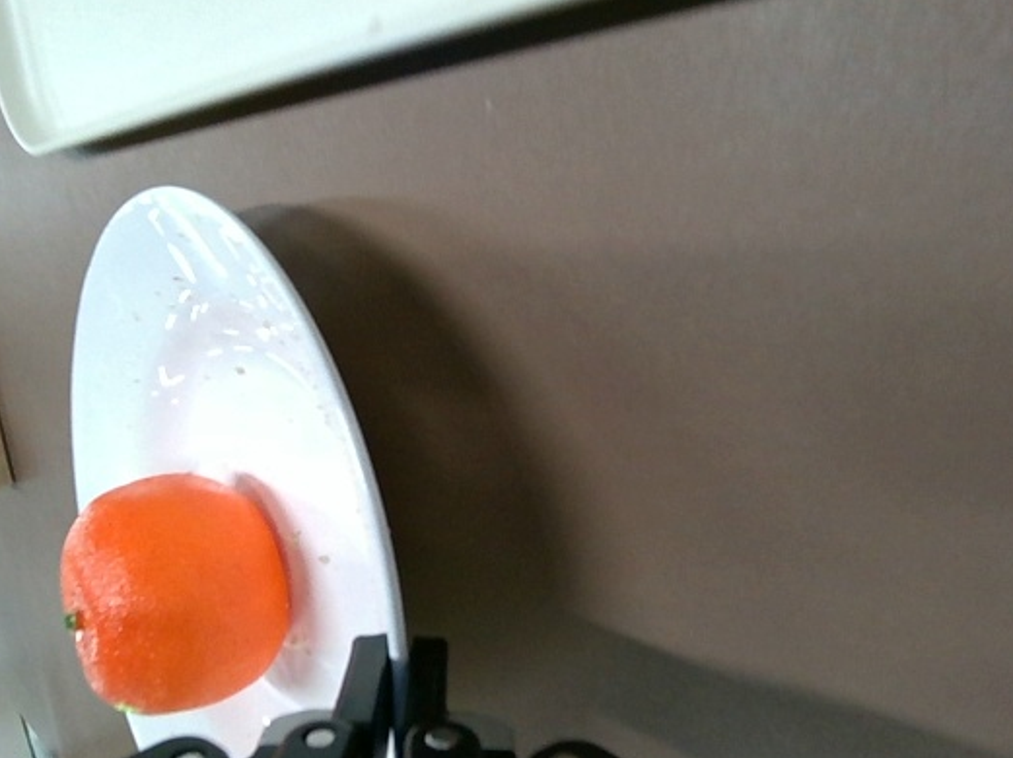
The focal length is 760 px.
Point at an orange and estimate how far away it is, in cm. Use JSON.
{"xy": [174, 587], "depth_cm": 21.0}
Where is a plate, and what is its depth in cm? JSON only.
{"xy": [205, 374], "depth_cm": 23.5}
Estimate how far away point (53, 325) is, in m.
0.38
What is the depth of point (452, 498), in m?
0.20
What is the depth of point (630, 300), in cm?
14.6
